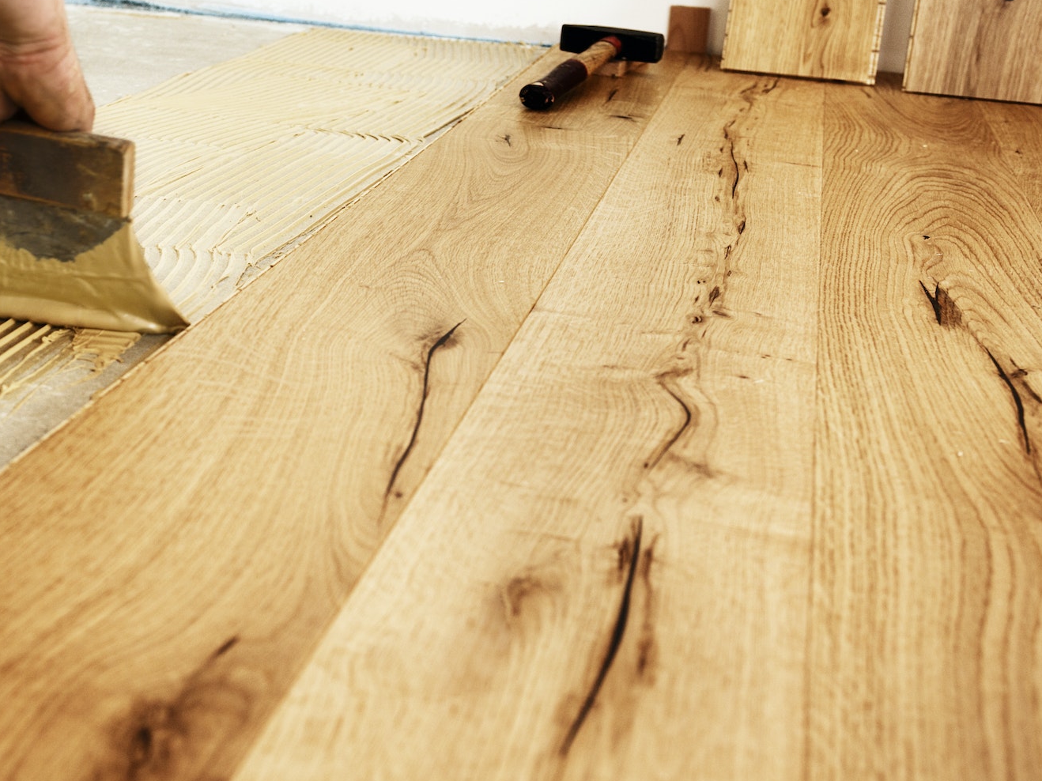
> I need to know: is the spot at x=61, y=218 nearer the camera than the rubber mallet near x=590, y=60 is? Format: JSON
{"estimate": true}
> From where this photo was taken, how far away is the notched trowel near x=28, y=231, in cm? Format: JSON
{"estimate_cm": 114.5}
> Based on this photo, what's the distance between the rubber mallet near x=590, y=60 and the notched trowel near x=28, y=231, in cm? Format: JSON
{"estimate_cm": 93.2}
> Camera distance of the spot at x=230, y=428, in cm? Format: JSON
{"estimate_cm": 102.9}
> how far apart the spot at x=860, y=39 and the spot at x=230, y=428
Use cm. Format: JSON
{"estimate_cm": 130.2}
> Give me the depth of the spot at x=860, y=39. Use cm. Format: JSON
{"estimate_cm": 204.2}
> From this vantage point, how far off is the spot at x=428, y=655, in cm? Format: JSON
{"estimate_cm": 87.4}
